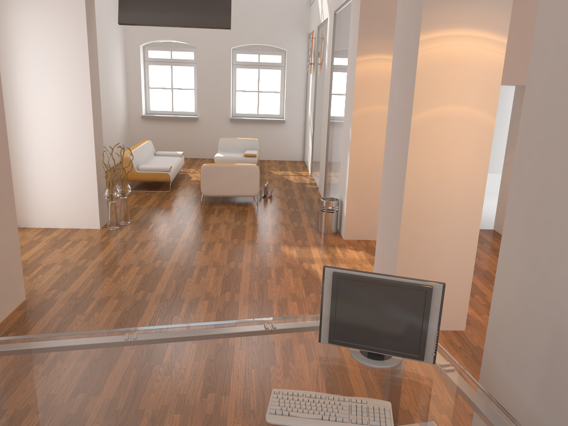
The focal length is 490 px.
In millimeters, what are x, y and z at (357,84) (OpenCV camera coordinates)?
(868, -1524, 5811)

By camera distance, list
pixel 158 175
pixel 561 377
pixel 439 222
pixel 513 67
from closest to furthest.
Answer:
pixel 561 377 → pixel 439 222 → pixel 513 67 → pixel 158 175

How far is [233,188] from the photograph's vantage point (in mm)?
7673

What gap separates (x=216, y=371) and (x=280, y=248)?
3.81 metres

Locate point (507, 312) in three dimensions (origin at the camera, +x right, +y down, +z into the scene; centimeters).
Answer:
(99, 44, 217)

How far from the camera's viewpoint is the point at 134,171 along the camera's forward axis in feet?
27.5

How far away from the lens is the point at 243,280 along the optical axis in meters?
4.94

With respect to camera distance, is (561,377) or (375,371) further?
(375,371)

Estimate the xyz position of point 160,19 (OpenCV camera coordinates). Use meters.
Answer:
(-1.54, -2.40, 6.11)

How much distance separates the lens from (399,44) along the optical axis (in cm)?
397

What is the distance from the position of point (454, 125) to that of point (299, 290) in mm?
2105

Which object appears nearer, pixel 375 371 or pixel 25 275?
pixel 375 371

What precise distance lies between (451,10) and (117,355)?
3.05m

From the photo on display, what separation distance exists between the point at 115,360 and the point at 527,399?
1740mm

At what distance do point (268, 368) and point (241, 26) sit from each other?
10552 millimetres

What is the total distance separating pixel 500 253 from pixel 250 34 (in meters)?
10.3

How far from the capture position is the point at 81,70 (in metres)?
5.87

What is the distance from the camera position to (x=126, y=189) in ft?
21.3

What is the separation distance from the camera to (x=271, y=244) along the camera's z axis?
6.04 m

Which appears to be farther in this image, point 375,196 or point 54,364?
point 375,196

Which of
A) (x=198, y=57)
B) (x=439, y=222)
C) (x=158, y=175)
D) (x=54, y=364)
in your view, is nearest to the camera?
(x=54, y=364)

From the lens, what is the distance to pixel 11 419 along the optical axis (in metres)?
1.77

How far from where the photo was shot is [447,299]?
4003mm
